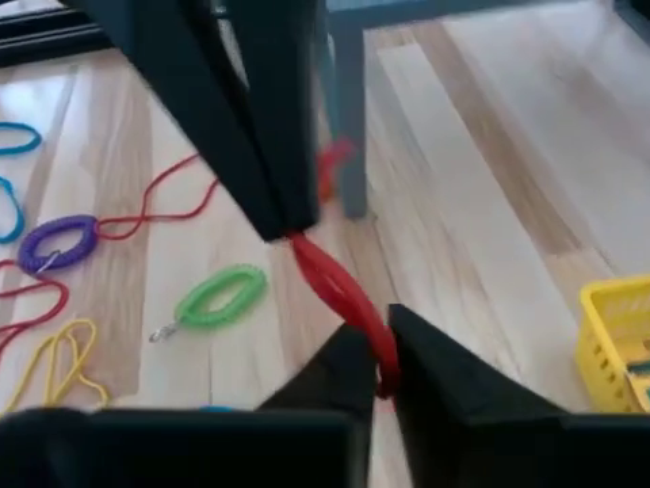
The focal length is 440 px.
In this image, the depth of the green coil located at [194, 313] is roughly 28.5 cm.
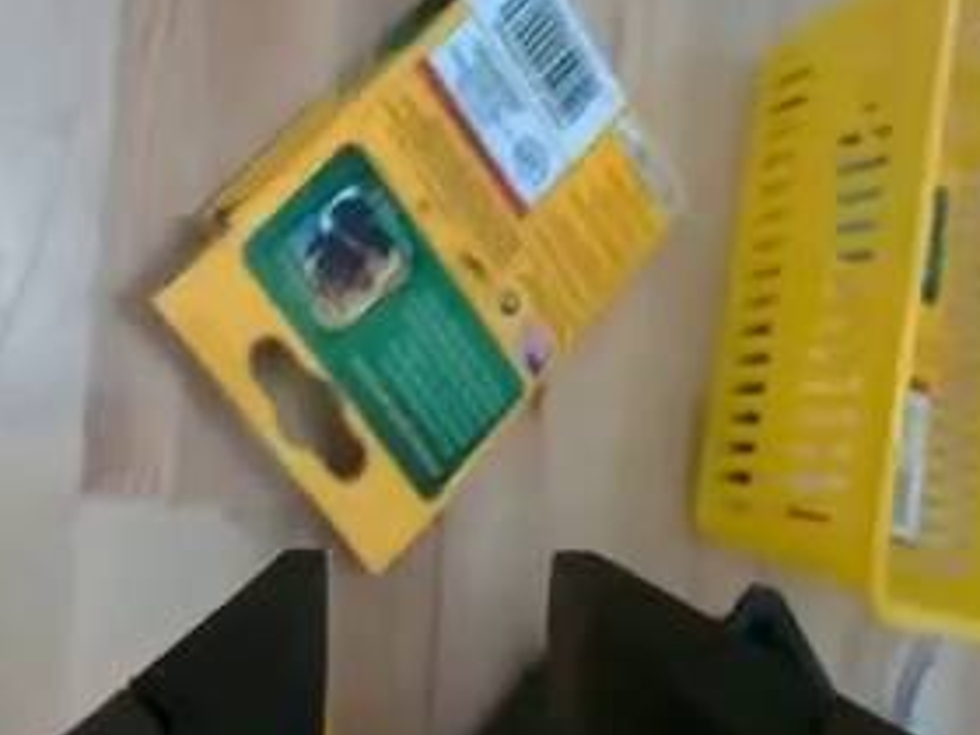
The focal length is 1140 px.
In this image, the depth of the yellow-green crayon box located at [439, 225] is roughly 21.9 cm.
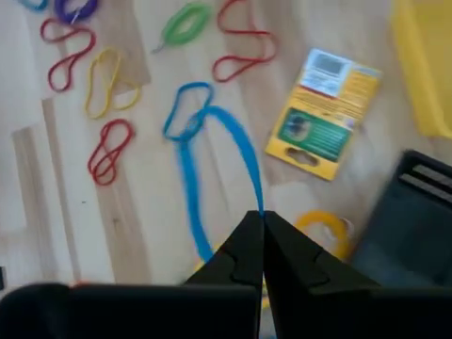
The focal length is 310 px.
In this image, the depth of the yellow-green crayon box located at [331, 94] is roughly 29.3 cm.
